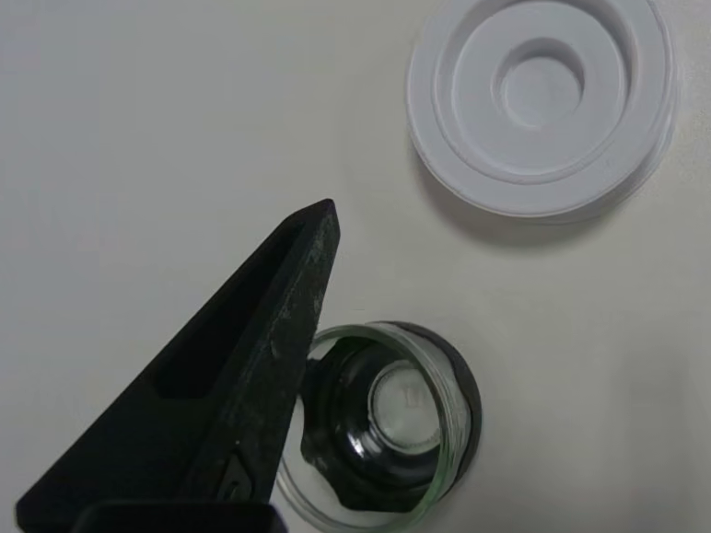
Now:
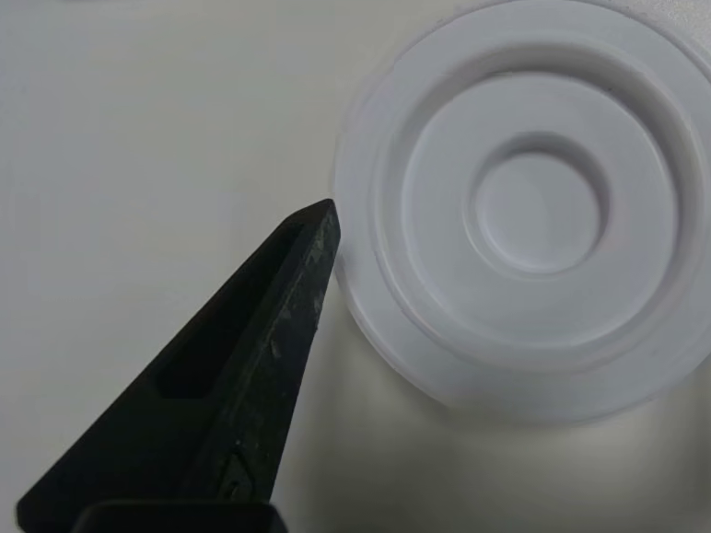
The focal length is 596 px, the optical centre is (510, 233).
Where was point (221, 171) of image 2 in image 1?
[335, 87]
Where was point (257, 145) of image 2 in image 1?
[360, 69]
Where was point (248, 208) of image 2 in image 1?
[352, 111]
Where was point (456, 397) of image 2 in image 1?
[481, 202]
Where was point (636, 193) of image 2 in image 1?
[601, 74]
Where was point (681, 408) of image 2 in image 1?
[639, 234]
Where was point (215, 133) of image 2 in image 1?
[333, 62]
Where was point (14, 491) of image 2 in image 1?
[184, 311]
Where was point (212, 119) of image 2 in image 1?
[331, 52]
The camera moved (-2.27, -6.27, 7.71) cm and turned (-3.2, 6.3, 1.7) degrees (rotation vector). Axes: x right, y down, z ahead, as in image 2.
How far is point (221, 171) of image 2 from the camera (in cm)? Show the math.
In image 1: (335, 87)
Lens distortion: small
With the camera's turn undone = (335, 87) rotated by (3.2, -6.3, -1.7) degrees = (253, 51)
Shift in y = 51 - 171 = -120 px
Pixels from centre = 51 - 233 = -182 px
Depth = (focal length * move down - pixels from centre * move ahead) / shift = (596 * (-6.27) - (-182) * 7.71) / (-120) = (-3736.92 - (-1403.22)) / (-120) = -2333.7 / (-120) = 19.4 cm
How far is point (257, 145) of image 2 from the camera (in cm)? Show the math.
In image 1: (360, 69)
Lens distortion: small
With the camera's turn undone = (360, 69) rotated by (3.2, -6.3, -1.7) degrees = (279, 32)
Shift in y = 32 - 145 = -113 px
Pixels from centre = 32 - 233 = -201 px
Depth = (focal length * move down - pixels from centre * move ahead) / shift = (596 * (-6.27) - (-201) * 7.71) / (-113) = (-3736.92 - (-1549.71)) / (-113) = -2187.21 / (-113) = 19.4 cm
